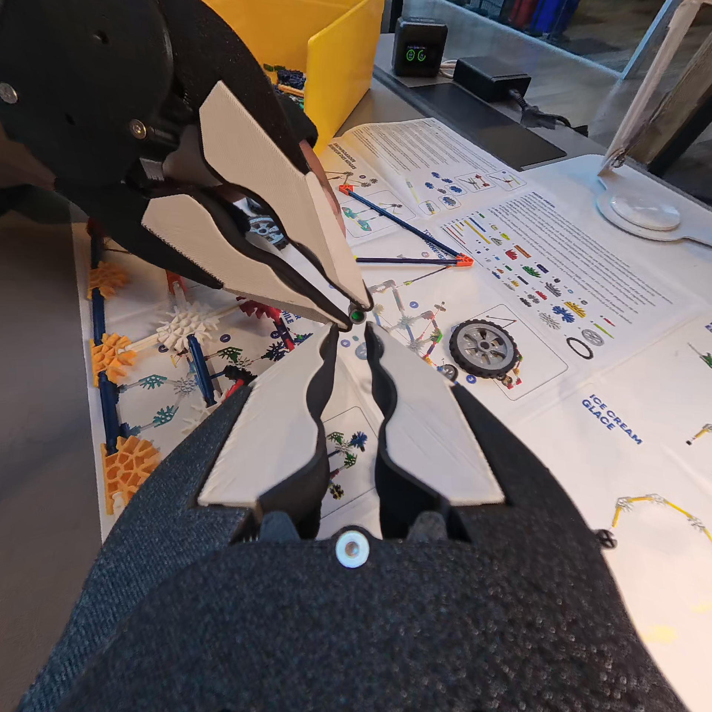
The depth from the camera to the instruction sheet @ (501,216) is 29.5 centimetres.
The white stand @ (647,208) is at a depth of 29.9 centimetres.
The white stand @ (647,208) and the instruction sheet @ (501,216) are 14.9 centimetres apart.
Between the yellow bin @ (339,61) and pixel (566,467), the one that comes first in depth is pixel (566,467).
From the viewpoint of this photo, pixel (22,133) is 10.9 centimetres away.
